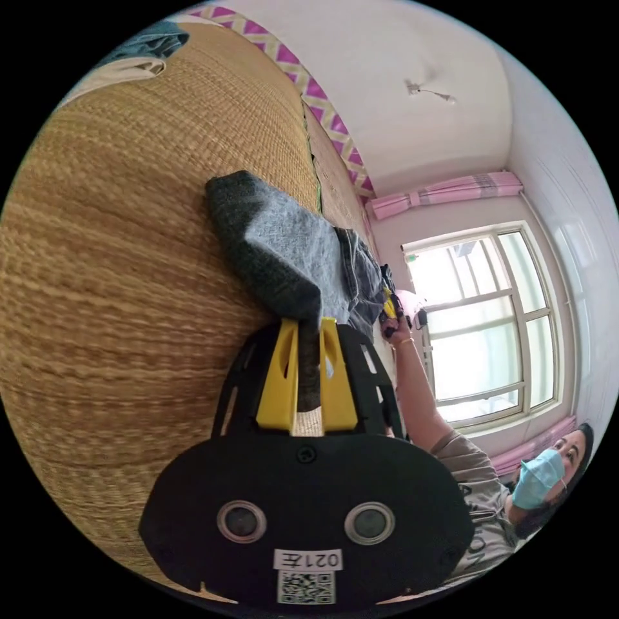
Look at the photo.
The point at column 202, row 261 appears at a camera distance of 11.9 cm.
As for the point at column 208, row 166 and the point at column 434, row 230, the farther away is the point at column 434, row 230.
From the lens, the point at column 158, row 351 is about 8.3 cm away.
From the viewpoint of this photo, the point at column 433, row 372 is 172.7 cm away.
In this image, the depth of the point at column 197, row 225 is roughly 11.6 cm.
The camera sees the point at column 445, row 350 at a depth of 176.0 cm.
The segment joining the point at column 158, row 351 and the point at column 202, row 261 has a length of 7.2 cm.
